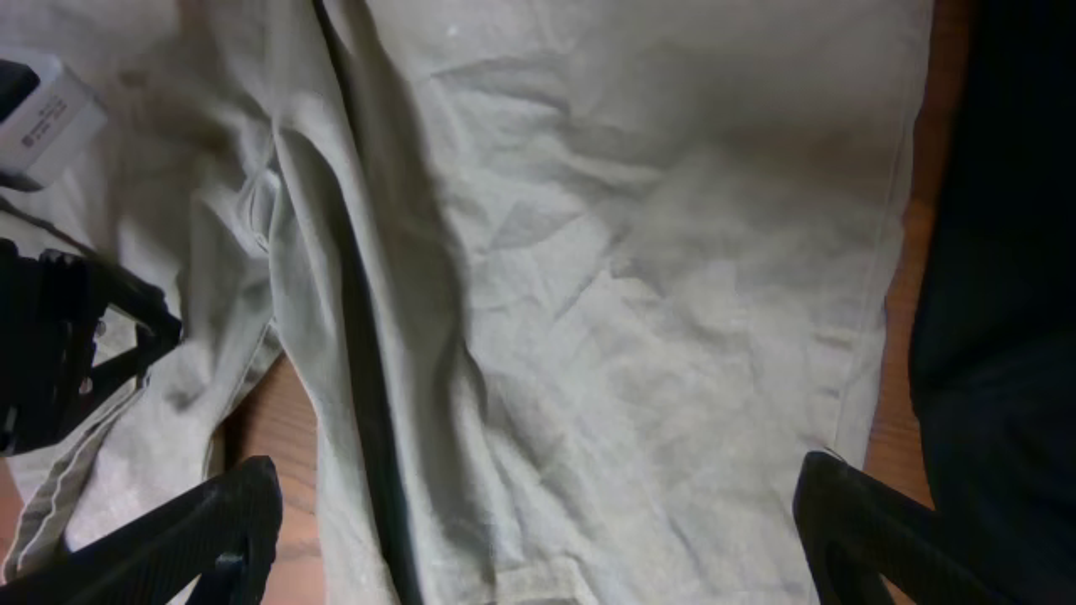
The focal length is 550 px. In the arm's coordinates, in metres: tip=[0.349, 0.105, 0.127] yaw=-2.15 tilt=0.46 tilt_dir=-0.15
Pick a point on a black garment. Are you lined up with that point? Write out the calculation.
Black garment: pixel (996, 320)
Spot straight below the gripper: (600, 381)
Offset right in the picture ≈ 0.143 m
Offset up in the picture ≈ 0.029 m
Picture right, in the arm's axes = (cos(yaw), sin(yaw)) = (cos(-2.15), sin(-2.15)) = (-0.547, -0.837)
Picture up, in the arm's axes = (-sin(yaw), cos(yaw)) = (0.837, -0.547)
Move = offset right × picture right + offset up × picture up = 0.143 × (-0.547, -0.837) + 0.029 × (0.837, -0.547) = (-0.054, -0.136) m
New position = tip + move = (0.349, 0.105) + (-0.054, -0.136) = (0.295, -0.031) m
Length of the move = √((-0.054)² + (-0.136)²) = 0.146 m
Lined up (within 0.02 m)? 0.146 ≥ 0.02, so no
